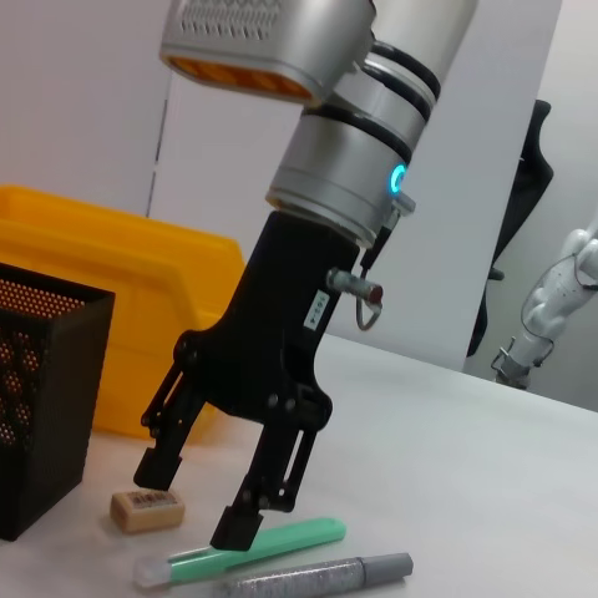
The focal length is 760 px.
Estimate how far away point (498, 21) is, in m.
0.774
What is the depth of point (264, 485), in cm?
33.2
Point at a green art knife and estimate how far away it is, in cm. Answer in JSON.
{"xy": [262, 548], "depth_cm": 37.8}
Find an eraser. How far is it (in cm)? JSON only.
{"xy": [146, 511], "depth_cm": 38.5}
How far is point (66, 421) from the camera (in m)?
0.379
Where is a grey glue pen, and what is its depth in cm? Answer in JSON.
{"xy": [317, 576], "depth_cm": 36.7}
